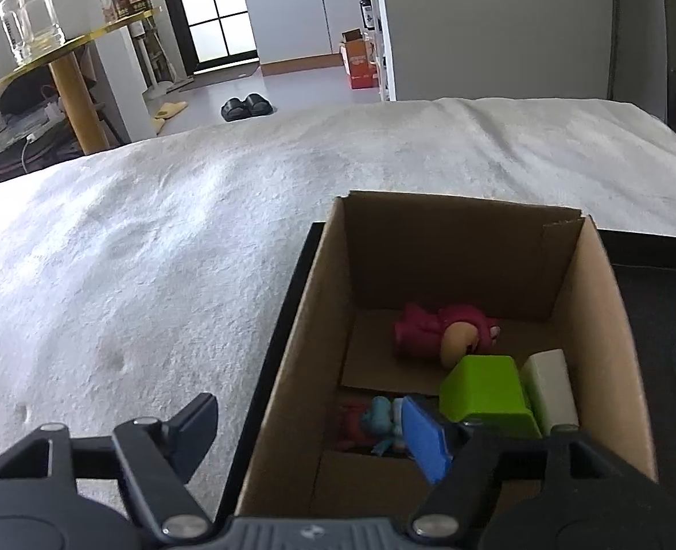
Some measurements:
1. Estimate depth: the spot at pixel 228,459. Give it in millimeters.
229
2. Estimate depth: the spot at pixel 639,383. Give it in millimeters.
136
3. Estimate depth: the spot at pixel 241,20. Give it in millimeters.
2678
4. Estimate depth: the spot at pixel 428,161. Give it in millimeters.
493
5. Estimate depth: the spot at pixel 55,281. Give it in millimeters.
406
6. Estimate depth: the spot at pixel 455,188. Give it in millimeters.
443
